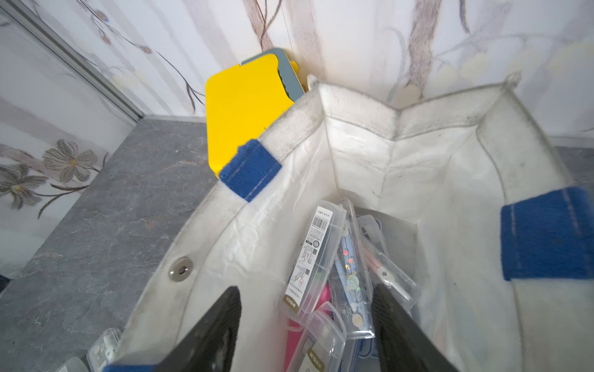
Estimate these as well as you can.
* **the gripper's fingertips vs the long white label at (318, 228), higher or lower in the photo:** lower
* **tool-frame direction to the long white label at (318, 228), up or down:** down
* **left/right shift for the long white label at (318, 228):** right by 0.7 inches
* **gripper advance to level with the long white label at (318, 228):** 5.1 inches
